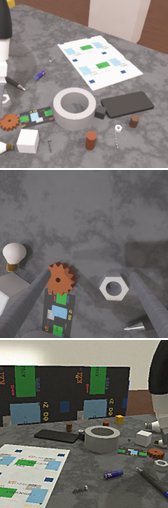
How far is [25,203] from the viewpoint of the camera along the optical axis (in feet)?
0.480

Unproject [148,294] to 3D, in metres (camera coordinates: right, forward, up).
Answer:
(0.051, 0.070, -0.032)

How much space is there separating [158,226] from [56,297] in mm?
181

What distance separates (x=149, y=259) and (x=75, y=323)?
0.154 metres

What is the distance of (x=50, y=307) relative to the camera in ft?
0.538

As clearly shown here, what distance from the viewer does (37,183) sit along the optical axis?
13.8 cm

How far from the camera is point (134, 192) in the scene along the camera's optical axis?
11.1 centimetres

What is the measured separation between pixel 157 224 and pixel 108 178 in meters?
0.083

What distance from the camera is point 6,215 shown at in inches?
6.19

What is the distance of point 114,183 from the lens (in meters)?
0.114

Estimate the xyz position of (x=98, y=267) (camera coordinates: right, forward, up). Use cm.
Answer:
(2.2, 13.5, -2.0)

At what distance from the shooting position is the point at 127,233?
0.119m

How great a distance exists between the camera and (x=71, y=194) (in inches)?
5.07

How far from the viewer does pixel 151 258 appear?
11.7 cm

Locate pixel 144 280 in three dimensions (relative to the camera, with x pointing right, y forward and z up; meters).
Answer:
(0.084, 0.122, -0.036)

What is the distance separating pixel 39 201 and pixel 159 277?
0.655 feet

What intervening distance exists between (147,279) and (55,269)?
12.9 centimetres
